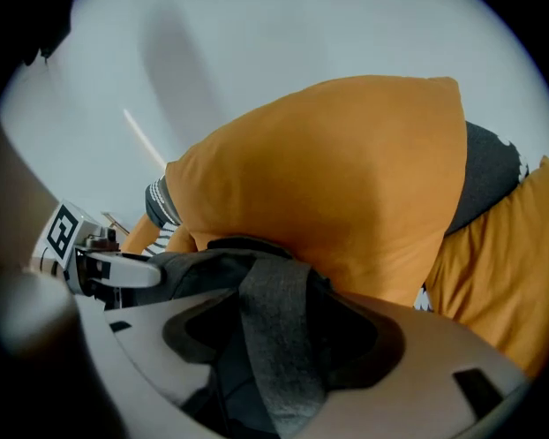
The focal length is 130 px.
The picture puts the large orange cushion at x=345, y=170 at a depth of 4 inches.
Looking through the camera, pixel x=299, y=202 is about 5 inches away.
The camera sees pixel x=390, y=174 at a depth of 3 inches.
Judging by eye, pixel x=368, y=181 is 4 inches from the camera.
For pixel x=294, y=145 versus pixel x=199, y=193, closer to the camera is pixel x=294, y=145.
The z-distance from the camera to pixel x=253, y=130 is 5 inches.
